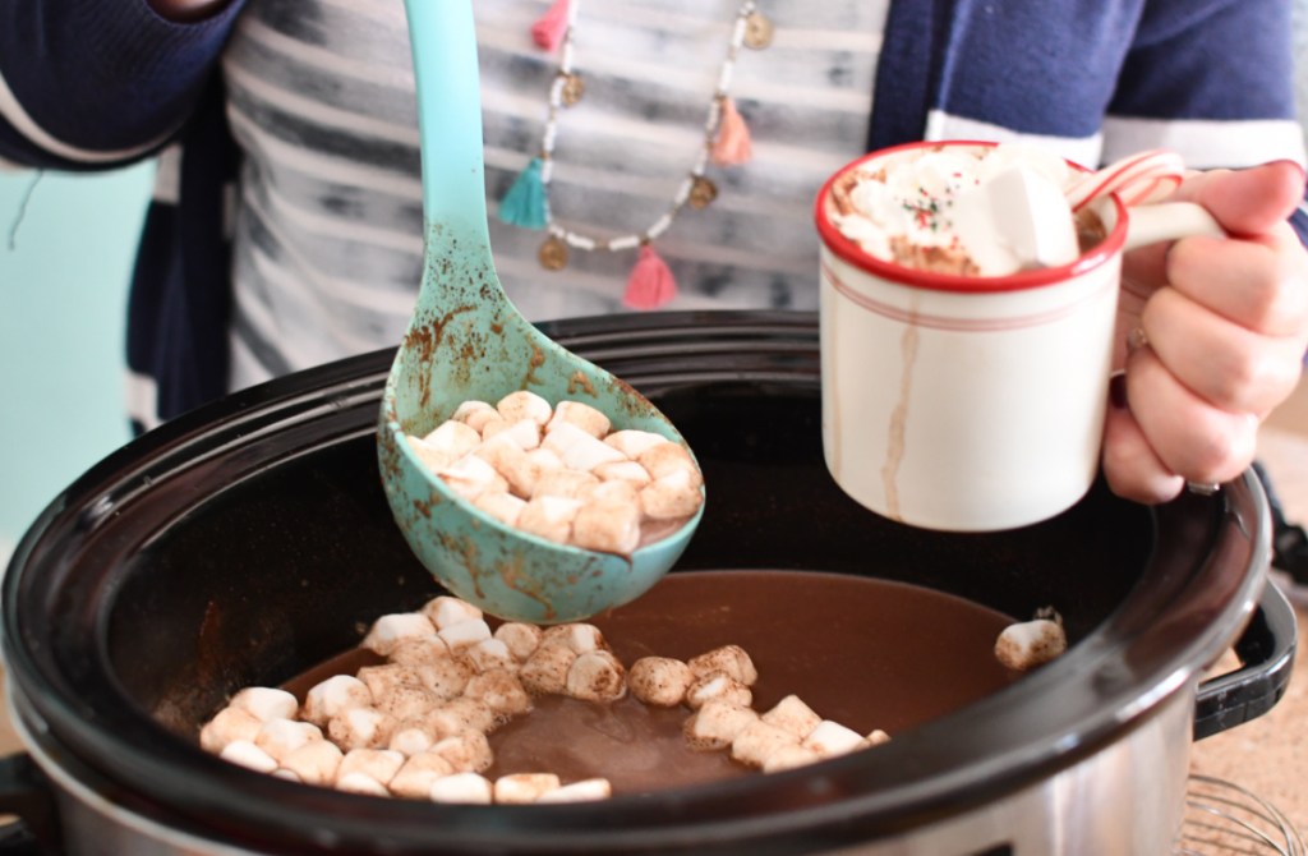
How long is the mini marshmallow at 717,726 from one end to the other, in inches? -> 0.8 in
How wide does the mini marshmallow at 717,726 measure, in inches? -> 0.6 in
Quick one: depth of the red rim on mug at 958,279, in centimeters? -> 54.2 cm
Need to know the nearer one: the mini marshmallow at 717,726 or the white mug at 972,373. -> the white mug
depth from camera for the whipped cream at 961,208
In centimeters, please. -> 56.2 cm
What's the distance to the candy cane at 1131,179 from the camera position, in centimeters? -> 57.7 cm
